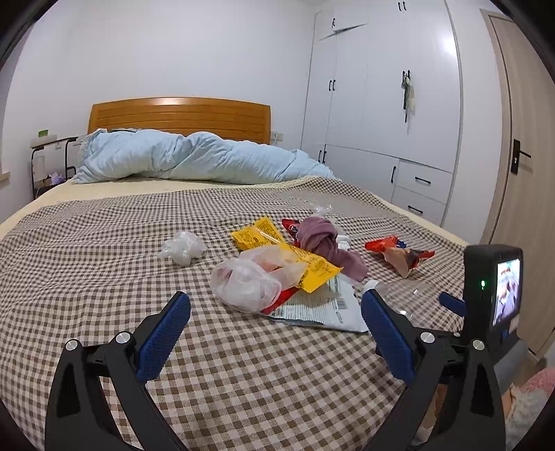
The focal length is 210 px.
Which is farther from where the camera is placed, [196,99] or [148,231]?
[196,99]

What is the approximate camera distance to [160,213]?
494 mm

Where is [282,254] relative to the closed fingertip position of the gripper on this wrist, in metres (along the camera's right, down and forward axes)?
(0.010, -0.008, 0.138)

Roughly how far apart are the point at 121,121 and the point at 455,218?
8.478 ft

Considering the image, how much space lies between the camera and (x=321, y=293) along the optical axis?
0.267 m

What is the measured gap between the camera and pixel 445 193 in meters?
0.987

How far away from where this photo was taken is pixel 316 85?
1.868 m

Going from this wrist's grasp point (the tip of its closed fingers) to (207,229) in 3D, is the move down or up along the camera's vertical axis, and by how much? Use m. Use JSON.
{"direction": "up", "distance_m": 0.043}

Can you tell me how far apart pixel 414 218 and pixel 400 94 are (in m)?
1.037

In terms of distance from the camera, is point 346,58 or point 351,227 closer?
point 351,227

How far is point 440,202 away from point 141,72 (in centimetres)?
257.3

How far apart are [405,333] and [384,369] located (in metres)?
0.148

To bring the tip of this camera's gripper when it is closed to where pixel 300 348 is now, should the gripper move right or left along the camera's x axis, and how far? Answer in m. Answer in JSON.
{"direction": "right", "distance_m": 0.026}

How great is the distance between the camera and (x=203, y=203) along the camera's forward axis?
61.4 centimetres

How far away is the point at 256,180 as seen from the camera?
0.935m

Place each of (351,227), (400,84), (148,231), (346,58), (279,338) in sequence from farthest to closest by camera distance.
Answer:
1. (346,58)
2. (400,84)
3. (351,227)
4. (148,231)
5. (279,338)

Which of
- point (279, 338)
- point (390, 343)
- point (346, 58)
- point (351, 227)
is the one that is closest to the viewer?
point (390, 343)

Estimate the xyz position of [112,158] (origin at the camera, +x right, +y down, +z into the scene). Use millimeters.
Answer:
(-823, -380, 800)

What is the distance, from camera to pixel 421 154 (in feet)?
3.574

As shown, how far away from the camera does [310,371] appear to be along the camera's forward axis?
164 mm

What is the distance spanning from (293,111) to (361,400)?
2452 millimetres

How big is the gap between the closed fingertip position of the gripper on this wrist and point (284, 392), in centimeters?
9.9

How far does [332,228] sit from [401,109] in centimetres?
141.0

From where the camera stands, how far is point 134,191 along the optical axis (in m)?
0.700

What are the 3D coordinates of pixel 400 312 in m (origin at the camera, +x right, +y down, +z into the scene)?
(0.174, 0.110, 0.244)

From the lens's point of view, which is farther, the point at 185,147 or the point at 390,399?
the point at 185,147

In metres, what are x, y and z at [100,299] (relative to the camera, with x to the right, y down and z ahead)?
(-0.211, 0.080, 0.185)
